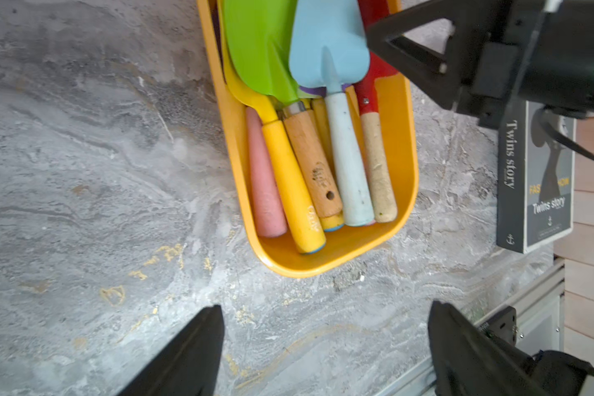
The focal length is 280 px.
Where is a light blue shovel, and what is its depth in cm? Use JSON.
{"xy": [329, 52], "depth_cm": 21.7}
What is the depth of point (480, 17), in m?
0.155
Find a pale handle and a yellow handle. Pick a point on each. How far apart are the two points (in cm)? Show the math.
Pale handle: at (351, 176), depth ≈ 22.3 cm
Yellow handle: at (296, 199), depth ≈ 21.4 cm
Gap in the image plane ≈ 4.6 cm
Depth gap = 22.3 − 21.4 = 0.9 cm
Distance = √(gap in the image plane² + depth gap²) = √(4.6² + 0.9²) = 4.7 cm
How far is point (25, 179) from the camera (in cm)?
17.3
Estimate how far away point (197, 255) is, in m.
0.226
